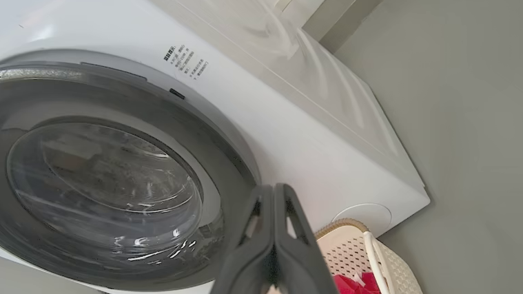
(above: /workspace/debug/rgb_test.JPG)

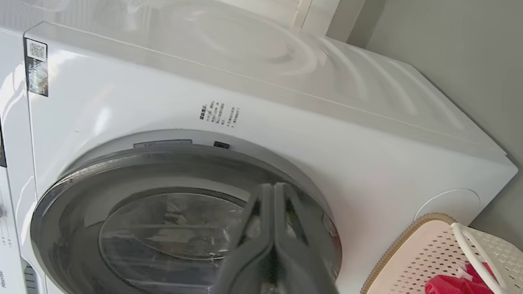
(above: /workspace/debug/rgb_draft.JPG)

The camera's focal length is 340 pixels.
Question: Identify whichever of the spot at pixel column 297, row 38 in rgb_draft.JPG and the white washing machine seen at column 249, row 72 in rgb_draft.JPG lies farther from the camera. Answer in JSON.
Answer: {"value": "spot at pixel column 297, row 38 in rgb_draft.JPG"}

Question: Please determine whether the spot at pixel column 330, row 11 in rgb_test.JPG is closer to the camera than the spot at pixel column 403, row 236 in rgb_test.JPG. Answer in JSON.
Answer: {"value": false}

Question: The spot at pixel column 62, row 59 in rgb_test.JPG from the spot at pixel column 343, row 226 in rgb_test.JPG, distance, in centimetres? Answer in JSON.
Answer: {"value_cm": 41.9}

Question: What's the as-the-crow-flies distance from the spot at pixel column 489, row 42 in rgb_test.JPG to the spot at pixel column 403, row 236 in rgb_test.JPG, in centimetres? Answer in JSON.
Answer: {"value_cm": 40.4}

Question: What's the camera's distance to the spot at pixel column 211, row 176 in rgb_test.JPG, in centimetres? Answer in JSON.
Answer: {"value_cm": 44.2}

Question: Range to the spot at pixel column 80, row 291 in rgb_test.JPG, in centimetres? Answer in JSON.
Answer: {"value_cm": 183.8}

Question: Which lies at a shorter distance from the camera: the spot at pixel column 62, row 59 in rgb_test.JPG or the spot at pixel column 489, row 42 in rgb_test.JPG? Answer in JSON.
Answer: {"value": "spot at pixel column 62, row 59 in rgb_test.JPG"}

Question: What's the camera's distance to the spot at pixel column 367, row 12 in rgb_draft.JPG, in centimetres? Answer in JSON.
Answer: {"value_cm": 104.6}

